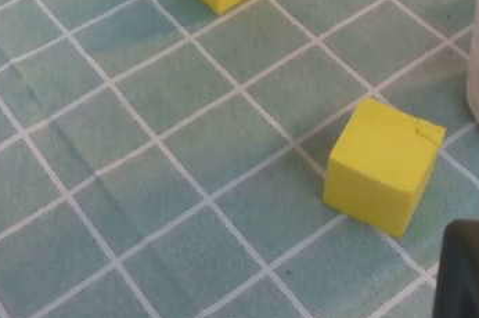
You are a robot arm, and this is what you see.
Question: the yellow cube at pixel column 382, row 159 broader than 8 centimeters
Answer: no

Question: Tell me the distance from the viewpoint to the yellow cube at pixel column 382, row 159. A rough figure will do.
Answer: Roughly 0.33 meters.

